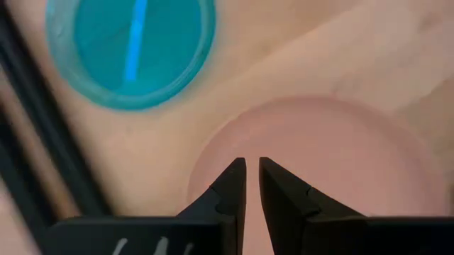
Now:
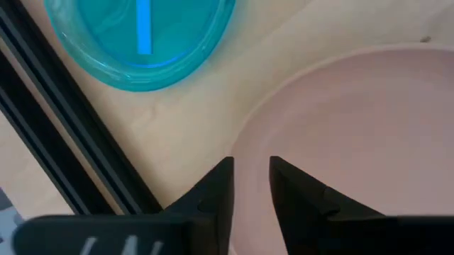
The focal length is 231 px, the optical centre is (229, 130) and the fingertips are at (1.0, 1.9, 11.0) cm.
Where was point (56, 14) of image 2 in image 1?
[55, 39]
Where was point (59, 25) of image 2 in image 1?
[54, 48]
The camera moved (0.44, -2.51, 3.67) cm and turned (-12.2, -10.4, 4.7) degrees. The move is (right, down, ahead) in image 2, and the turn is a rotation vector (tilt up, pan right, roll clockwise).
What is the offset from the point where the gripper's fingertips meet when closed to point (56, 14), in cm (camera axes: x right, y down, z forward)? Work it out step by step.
Match in image 1: (55, 39)
Lens distortion: small
Corrected for the turn = (55, 39) rotated by (12.2, 10.4, -4.7) degrees = (92, 5)
Parallax in x = 92 - 56 = 36 px
Pixels from centre = 92 - 229 = -137 px
Depth = (focal length · move right - pixels from centre · move ahead) / parallax = (231 · 0.44 - (-137) · 3.67) / 36 = (101.64 - (-502.79)) / 36 = 604.43 / 36 = 16.8 cm
Right of the camera ≈ -12.8 cm
Down from the camera ≈ -8.6 cm
Offset = (right, down, depth) - fingertips = (-12.8, -8.6, 16.8) - (1.0, 1.9, 11.0) = (-13.8, -10.5, 5.8) cm
Between the fingers? no
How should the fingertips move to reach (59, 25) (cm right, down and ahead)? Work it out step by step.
Match in image 1: (54, 48)
Lens distortion: small
Corrected for the turn = (54, 48) rotated by (12.2, 10.4, -4.7) degrees = (93, 14)
Parallax in x = 93 - 59 = 34 px
Pixels from centre = 93 - 229 = -136 px
Depth = (focal length · move right - pixels from centre · move ahead) / parallax = (231 · 0.44 - (-136) · 3.67) / 34 = (101.64 - (-499.12)) / 34 = 600.76 / 34 = 17.7 cm
Right of the camera ≈ -13.2 cm
Down from the camera ≈ -8.2 cm
Offset = (right, down, depth) - fingertips = (-13.2, -8.2, 17.7) - (1.0, 1.9, 11.0) = (-14.2, -10.1, 6.7) cm
Between the fingers? no
